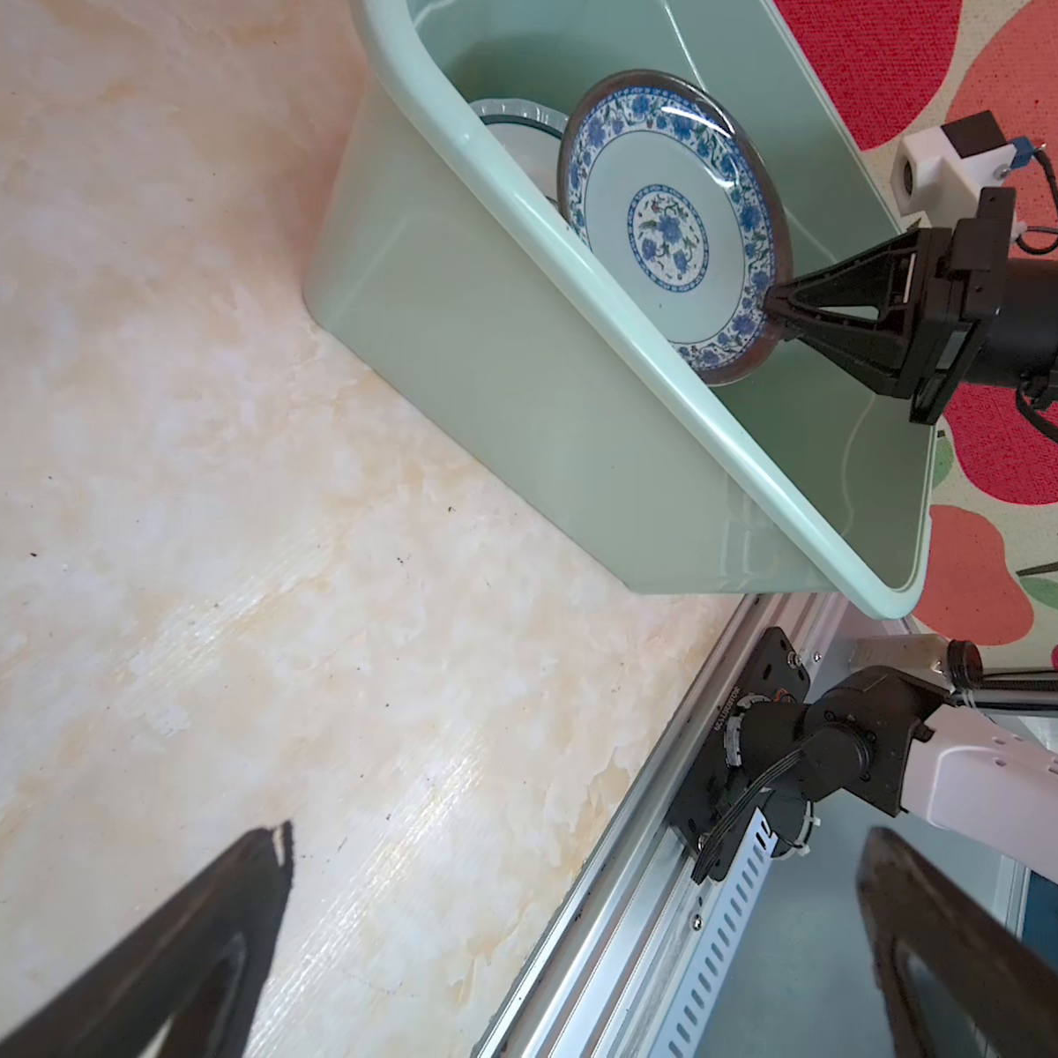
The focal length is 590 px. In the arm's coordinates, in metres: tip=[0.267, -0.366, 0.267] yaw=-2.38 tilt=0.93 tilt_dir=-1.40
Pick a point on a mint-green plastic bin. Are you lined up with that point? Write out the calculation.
Mint-green plastic bin: pixel (762, 482)
Going straight down, the gripper lands at: (264, 743)
Error right in the image ≈ 0.146 m
Error up in the image ≈ 0.104 m
Image right, in the arm's axes = (cos(yaw), sin(yaw)) = (cos(-2.38), sin(-2.38)) = (-0.724, -0.690)
Image up, in the arm's axes = (-sin(yaw), cos(yaw)) = (0.690, -0.724)
Move = error right × image right + error up × image up = 0.146 × (-0.724, -0.690) + 0.104 × (0.690, -0.724) = (-0.034, -0.176) m
Target = tip + move = (0.267, -0.366) + (-0.034, -0.176) = (0.233, -0.542) m
Length of the move = √((-0.034)² + (-0.176)²) = 0.179 m
Lined up (within 0.02 m)? 0.179 ≥ 0.02, so no
